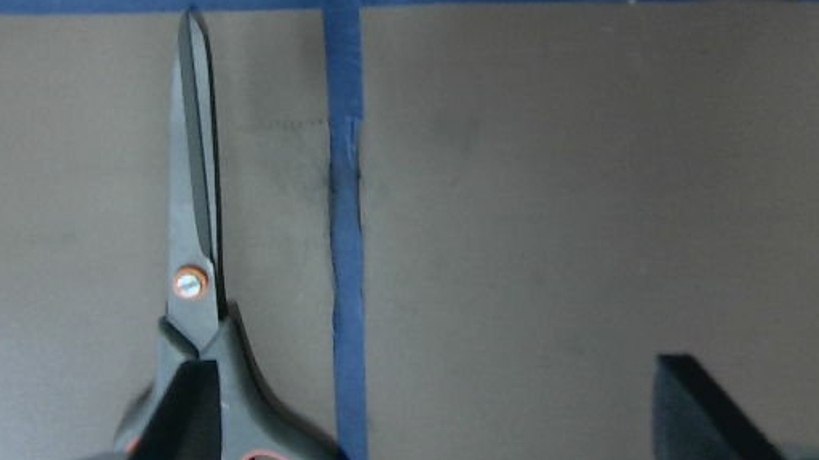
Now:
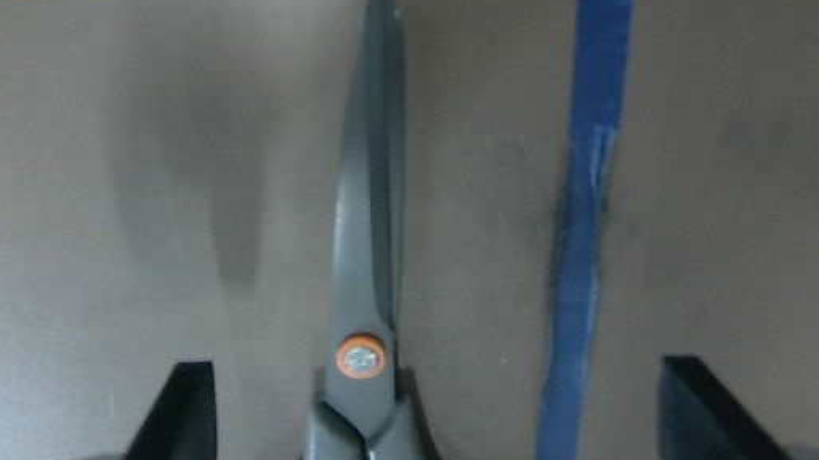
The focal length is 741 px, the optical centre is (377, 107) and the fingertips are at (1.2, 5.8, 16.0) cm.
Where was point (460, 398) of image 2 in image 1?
[273, 325]
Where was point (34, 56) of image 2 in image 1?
out of view
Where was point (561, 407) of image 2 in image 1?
[348, 334]
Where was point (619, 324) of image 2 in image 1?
[381, 267]
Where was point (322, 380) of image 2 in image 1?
[168, 306]
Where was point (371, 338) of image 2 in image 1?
[196, 269]
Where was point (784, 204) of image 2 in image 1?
[484, 177]
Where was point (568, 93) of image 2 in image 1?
[325, 93]
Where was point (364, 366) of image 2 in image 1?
[192, 290]
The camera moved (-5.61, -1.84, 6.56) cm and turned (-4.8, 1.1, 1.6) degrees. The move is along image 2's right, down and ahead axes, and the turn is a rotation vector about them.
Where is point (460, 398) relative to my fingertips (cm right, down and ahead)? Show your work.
Match in image 1: (273, 325)
Lens distortion: small
Without the rotation = (273, 325) rotated by (4.8, -1.1, -1.6) degrees = (266, 262)
Parallax in x = 266 - 460 = -194 px
Pixels from centre = 266 - 377 = -111 px
Depth = (focal length * move right - pixels from centre * move ahead) / parallax = (741 * (-5.61) - (-111) * 6.56) / (-194) = (-4157.01 - (-728.16)) / (-194) = -3428.85 / (-194) = 17.7 cm
Right of the camera = (x - centre x) * depth / focal length = (460 - 377) * 17.7 / 741 = 2.0 cm
Down from the camera = (y - centre y) * depth / focal length = (398 - 107) * 17.7 / 741 = 7.0 cm
Offset = (right, down, depth) - fingertips = (2.0, 7.0, 17.7) - (1.2, 5.8, 16.0) = (0.8, 1.2, 1.7) cm
Between the fingers? no
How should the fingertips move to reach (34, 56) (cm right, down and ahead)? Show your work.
Match in image 1: out of view, so can't triangulate
Depth: about 14.2 cm
Right of the camera = (x - centre x) * depth / focal length = (34 - 377) * 14.2 / 741 = -6.6 cm
Down from the camera = (y - centre y) * depth / focal length = (56 - 107) * 14.2 / 741 = -1.0 cm
Offset = (right, down, depth) - fingertips = (-6.6, -1.0, 14.2) - (1.2, 5.8, 16.0) = (-7.8, -6.8, -1.8) cm
Between the fingers? no
